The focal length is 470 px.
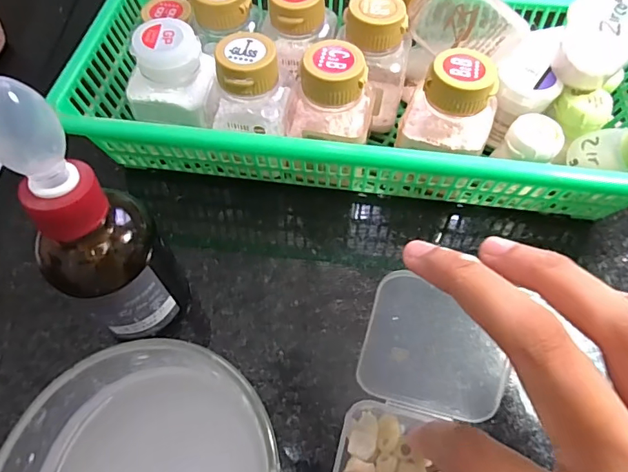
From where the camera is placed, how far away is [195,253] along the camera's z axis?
0.246 m

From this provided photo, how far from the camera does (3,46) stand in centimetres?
40.6

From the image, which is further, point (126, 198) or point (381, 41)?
point (381, 41)

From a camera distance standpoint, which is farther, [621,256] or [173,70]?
[621,256]

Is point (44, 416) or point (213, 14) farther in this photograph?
point (213, 14)

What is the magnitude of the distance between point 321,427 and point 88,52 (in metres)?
0.214

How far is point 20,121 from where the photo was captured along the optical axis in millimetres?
127

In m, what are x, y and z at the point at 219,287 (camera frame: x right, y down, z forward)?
(-0.047, 0.025, 0.238)

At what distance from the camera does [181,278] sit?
240 mm

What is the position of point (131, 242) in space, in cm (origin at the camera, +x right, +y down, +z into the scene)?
(-6.9, 0.2, 17.9)

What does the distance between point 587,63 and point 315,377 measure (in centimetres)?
19.2

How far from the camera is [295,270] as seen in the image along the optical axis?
24.2 centimetres

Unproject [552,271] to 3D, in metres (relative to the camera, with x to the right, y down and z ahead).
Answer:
(0.070, 0.010, 0.141)

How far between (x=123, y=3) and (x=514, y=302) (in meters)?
0.257

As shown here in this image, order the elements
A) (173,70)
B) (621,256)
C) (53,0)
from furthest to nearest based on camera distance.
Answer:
(53,0) → (621,256) → (173,70)

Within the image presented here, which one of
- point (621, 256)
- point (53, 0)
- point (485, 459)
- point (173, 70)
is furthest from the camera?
point (53, 0)

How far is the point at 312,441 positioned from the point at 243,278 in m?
0.080

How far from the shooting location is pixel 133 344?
12.8 centimetres

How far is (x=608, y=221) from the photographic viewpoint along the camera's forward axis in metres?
0.256

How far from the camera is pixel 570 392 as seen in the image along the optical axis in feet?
0.410

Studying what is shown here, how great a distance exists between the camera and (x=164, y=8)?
0.259 metres

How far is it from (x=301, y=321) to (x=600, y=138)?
16.4 centimetres

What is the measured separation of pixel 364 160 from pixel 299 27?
0.081 metres
